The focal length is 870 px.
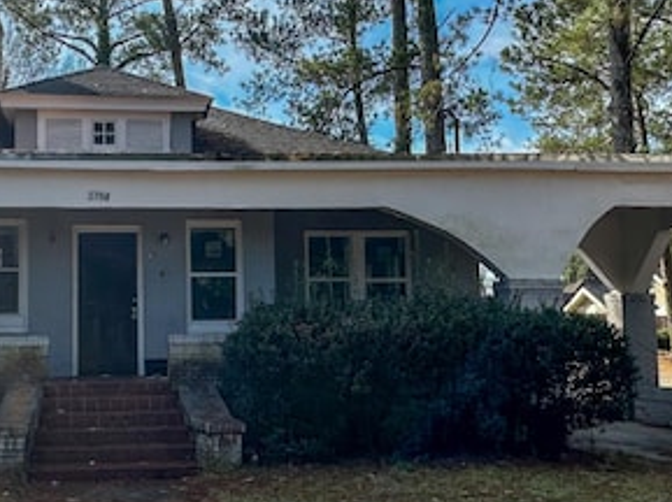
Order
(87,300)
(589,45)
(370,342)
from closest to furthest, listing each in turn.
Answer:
(370,342) → (87,300) → (589,45)

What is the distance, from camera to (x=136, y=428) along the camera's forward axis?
32.7 feet

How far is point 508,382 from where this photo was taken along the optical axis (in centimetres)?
977

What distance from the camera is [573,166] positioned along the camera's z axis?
39.7 ft

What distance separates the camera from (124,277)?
43.3 ft

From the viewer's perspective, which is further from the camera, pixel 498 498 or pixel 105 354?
pixel 105 354

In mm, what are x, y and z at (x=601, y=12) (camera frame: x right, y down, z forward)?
(4699, -4318, 16487)

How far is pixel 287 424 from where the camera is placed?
967 cm

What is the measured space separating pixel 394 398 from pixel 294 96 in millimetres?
13121

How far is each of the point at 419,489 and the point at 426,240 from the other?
6603mm

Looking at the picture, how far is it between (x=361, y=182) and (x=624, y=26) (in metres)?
9.28

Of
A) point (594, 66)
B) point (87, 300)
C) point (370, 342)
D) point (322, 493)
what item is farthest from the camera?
point (594, 66)

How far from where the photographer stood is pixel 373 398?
972cm

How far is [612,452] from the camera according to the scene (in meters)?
11.3

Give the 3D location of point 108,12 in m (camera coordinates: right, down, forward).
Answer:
(-6.57, -6.89, 24.23)

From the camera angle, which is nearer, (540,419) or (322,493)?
(322,493)

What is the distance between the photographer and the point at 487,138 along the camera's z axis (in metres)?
21.8

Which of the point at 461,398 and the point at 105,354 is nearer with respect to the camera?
the point at 461,398

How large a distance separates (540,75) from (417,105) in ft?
13.0

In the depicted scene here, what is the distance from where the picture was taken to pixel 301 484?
27.6 ft

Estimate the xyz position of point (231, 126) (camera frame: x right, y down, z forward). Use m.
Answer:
(-2.13, -2.51, 17.35)

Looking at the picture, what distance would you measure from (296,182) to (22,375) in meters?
4.35

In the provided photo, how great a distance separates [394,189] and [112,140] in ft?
18.2
